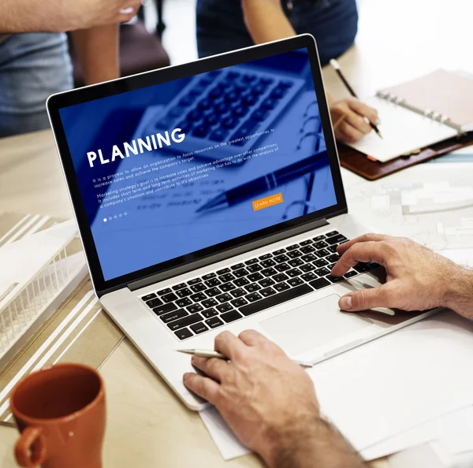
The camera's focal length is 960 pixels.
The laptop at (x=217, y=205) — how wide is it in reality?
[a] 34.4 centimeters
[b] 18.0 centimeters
[a] 34.4 centimeters
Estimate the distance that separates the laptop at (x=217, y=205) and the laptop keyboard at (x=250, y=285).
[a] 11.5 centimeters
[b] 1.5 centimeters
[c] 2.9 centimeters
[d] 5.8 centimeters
[a] 11.5 centimeters
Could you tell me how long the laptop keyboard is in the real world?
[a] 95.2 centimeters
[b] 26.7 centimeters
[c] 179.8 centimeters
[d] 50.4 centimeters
[b] 26.7 centimeters
